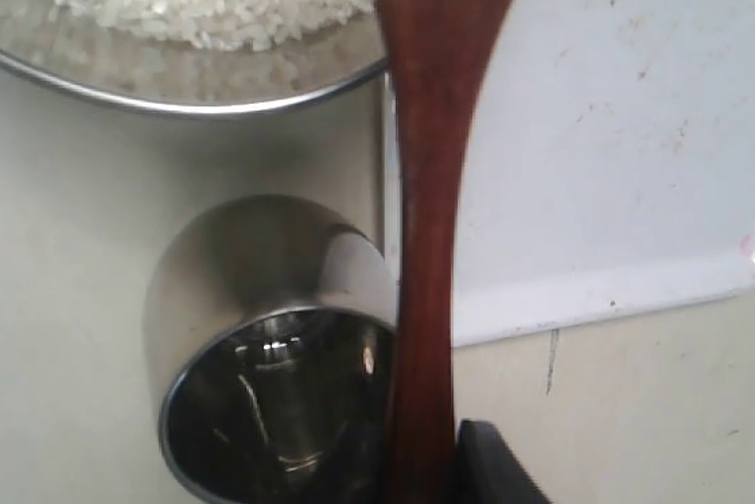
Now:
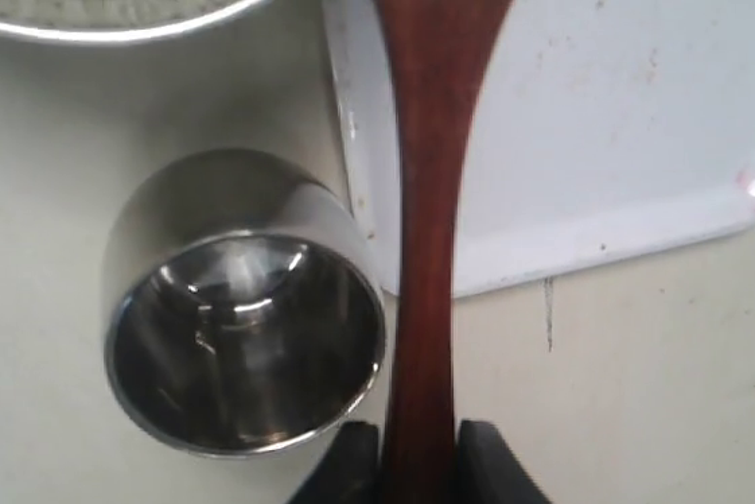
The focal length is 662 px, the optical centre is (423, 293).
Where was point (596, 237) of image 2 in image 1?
[603, 293]
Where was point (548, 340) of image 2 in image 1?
[549, 383]
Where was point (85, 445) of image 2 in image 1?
[95, 465]
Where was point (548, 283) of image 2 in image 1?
[555, 334]
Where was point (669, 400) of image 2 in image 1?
[653, 443]
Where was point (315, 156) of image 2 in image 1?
[352, 203]
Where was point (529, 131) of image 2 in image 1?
[557, 193]
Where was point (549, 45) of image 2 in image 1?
[586, 115]
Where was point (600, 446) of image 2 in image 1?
[584, 482]
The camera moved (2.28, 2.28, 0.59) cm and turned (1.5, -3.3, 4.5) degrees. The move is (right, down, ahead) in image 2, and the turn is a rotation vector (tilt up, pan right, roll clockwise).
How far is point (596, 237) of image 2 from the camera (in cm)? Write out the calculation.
Match in image 1: (603, 293)
Lens distortion: small
Without the rotation = (603, 293) rotated by (-1.5, 3.3, -4.5) degrees = (645, 295)
Shift in y = 295 − 237 = 58 px
Pixels from centre = 295 − 293 = 2 px
Depth = (focal length × move down − pixels from centre × move ahead) ÷ shift = (662 × 2.28 − 2 × 0.59) ÷ 58 = (1509.36 − 1.18) ÷ 58 = 1508.18 ÷ 58 = 26.0 cm
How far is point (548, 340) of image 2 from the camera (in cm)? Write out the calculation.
Match in image 1: (549, 383)
Lens distortion: small
Without the rotation = (549, 383) rotated by (-1.5, 3.3, -4.5) degrees = (597, 390)
Shift in y = 390 − 340 = 50 px
Pixels from centre = 390 − 293 = 97 px
Depth = (focal length × move down − pixels from centre × move ahead) ÷ shift = (662 × 2.28 − 97 × 0.59) ÷ 50 = (1509.36 − 57.23) ÷ 50 = 1452.13 ÷ 50 = 29.0 cm
